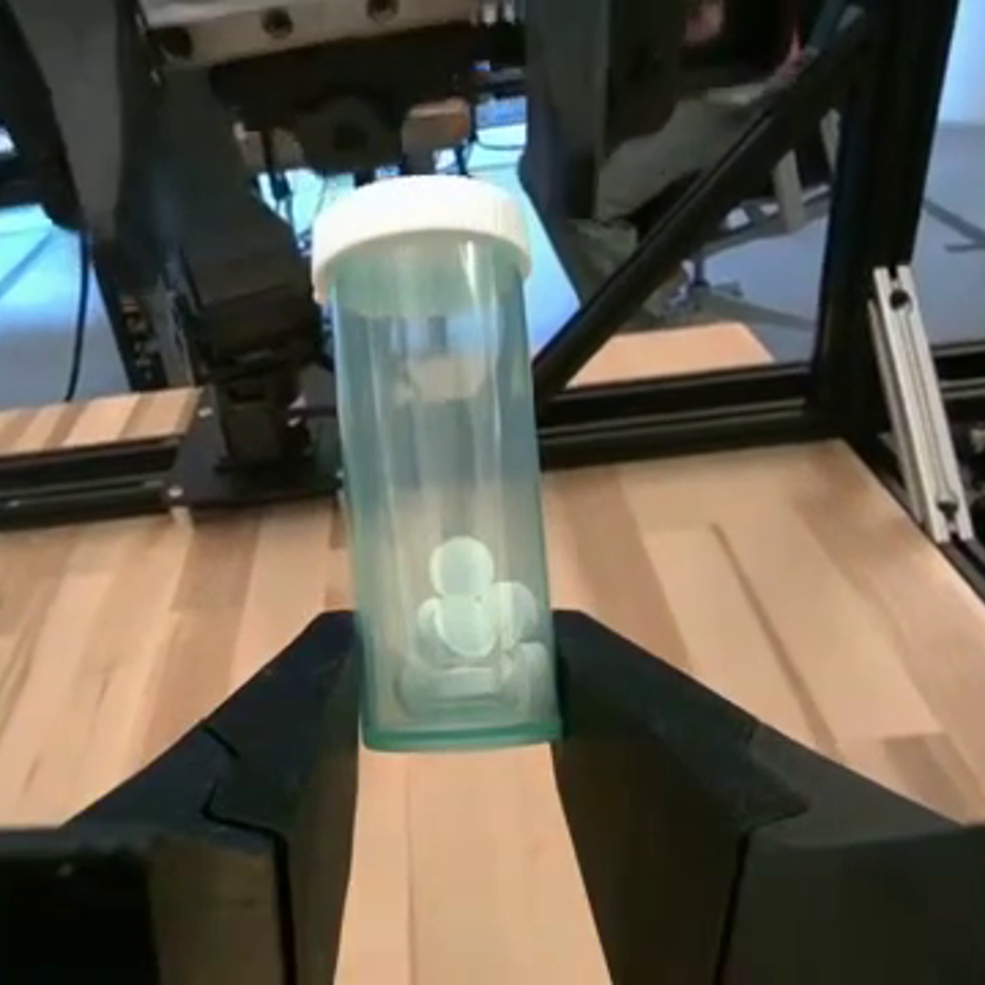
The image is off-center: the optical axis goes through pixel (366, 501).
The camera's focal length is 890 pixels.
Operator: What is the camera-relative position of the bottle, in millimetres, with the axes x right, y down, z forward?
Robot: (9, -1, 102)
